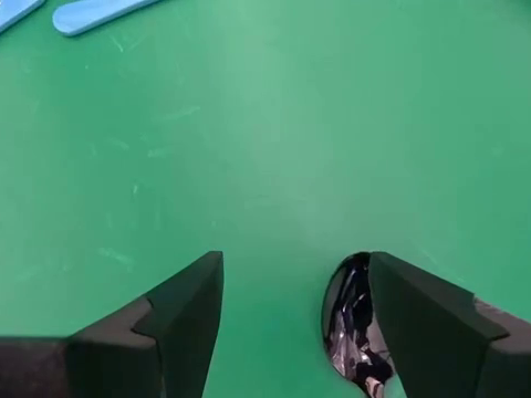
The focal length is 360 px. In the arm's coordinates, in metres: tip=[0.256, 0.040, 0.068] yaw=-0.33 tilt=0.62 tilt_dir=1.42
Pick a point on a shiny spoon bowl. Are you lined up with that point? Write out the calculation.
Shiny spoon bowl: pixel (352, 315)
Spot straight below the gripper: (303, 274)
Offset right in the picture ≈ 0.021 m
Offset up in the picture ≈ -0.018 m
Picture right, in the arm's axes = (cos(yaw), sin(yaw)) = (cos(-0.33), sin(-0.33)) = (0.946, -0.324)
Picture up, in the arm's axes = (-sin(yaw), cos(yaw)) = (0.324, 0.946)
Move = offset right × picture right + offset up × picture up = 0.021 × (0.946, -0.324) + (-0.018) × (0.324, 0.946) = (0.014, -0.024) m
Goal = tip + move = (0.256, 0.040) + (0.014, -0.024) = (0.270, 0.016) m
Distance to move = √(0.014² + (-0.024)²) = 0.028 m
Lined up (within 0.02 m)? 0.028 ≥ 0.02, so no
